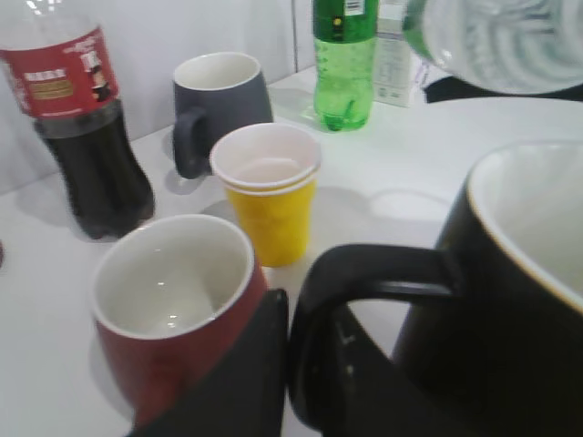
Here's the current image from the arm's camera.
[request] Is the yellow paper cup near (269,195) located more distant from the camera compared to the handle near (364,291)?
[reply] yes
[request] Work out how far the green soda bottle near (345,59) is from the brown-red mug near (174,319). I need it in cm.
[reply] 27.0 cm
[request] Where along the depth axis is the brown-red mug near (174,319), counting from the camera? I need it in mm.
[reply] 269 mm
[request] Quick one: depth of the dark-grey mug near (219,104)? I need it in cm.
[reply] 36.4 cm
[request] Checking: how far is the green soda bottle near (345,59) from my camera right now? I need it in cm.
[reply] 40.7 cm
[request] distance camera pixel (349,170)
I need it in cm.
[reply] 40.2 cm
